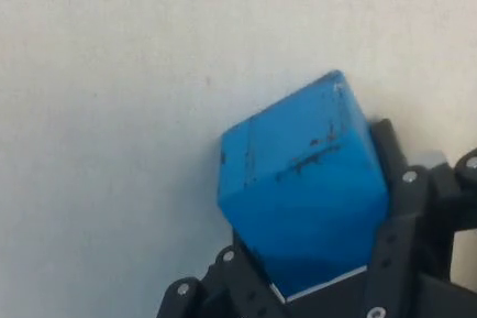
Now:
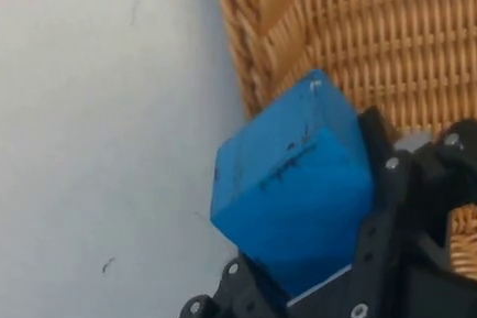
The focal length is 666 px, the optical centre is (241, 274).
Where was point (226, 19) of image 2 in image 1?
out of view
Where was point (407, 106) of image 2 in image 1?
out of view
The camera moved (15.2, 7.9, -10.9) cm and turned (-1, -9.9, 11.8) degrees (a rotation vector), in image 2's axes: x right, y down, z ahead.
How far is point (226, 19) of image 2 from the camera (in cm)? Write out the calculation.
Match in image 1: out of view, so can't triangulate
Depth: about 29.6 cm
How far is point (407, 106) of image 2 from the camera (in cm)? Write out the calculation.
Match in image 1: out of view, so can't triangulate
Depth: about 36.8 cm
